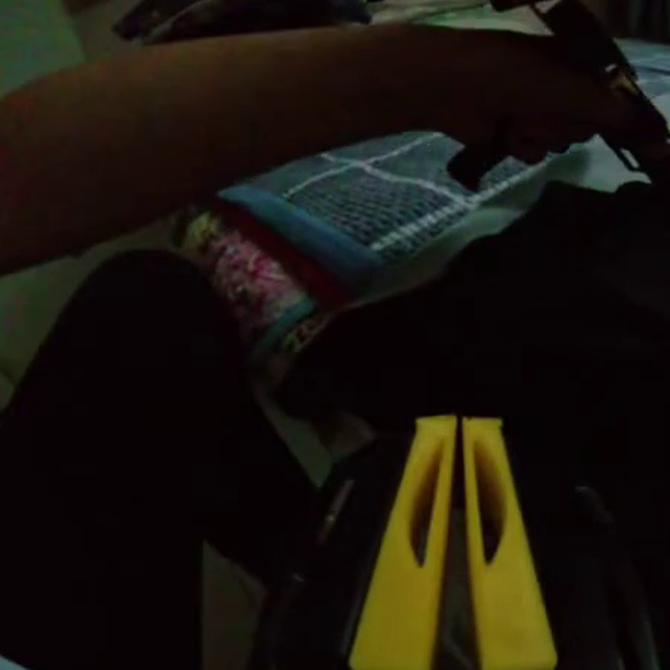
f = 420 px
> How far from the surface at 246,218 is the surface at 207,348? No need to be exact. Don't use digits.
Twenty-four centimetres.
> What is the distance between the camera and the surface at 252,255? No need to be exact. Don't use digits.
Fifty centimetres.
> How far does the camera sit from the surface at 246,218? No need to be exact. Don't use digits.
Fifty-seven centimetres.
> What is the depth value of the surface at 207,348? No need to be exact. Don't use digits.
Forty centimetres.
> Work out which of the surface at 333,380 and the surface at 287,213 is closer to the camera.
The surface at 333,380.
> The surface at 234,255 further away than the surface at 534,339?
Yes.
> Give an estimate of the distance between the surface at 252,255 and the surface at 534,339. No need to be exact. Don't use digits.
Thirty-six centimetres.
